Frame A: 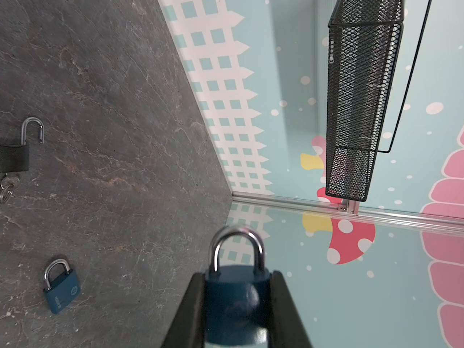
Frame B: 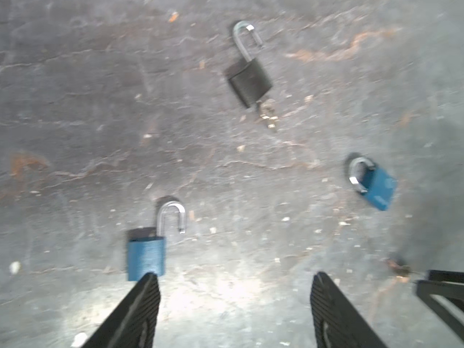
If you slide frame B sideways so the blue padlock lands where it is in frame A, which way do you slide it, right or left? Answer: left
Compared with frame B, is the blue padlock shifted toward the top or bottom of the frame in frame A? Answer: bottom
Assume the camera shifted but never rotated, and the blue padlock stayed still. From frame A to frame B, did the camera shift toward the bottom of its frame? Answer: yes
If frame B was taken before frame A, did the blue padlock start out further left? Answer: no
